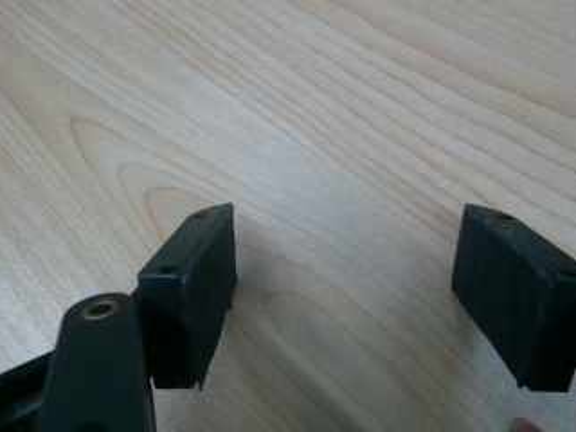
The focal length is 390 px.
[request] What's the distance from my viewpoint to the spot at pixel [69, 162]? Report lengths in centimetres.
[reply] roughly 13.6 cm
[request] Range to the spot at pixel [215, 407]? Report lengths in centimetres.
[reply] roughly 9.7 cm
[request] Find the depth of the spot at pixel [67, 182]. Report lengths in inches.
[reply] roughly 5.2 in
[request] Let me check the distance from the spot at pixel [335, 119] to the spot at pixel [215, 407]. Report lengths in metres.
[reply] roughly 0.098 m
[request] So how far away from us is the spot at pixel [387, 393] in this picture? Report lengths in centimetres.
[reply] roughly 9.6 cm
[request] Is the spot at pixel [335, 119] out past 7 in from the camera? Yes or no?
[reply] no
